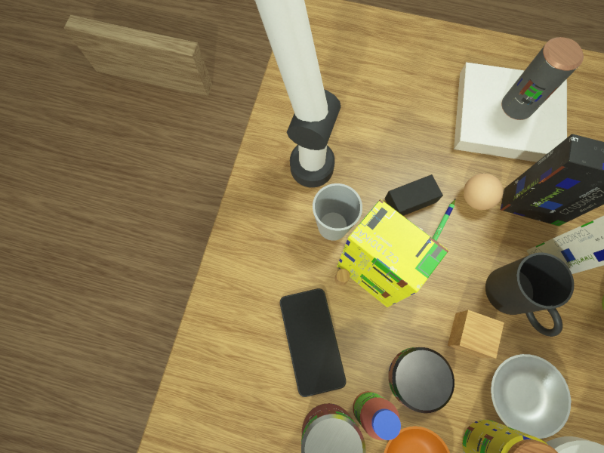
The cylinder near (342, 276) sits 60.7 centimeters from the camera.
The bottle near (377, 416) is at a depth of 46.0 centimeters.
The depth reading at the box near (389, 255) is 46.9 centimeters.
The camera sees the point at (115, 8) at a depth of 192.4 centimeters.
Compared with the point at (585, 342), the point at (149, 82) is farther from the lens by 118.6 centimeters.
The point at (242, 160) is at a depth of 69.6 centimeters.
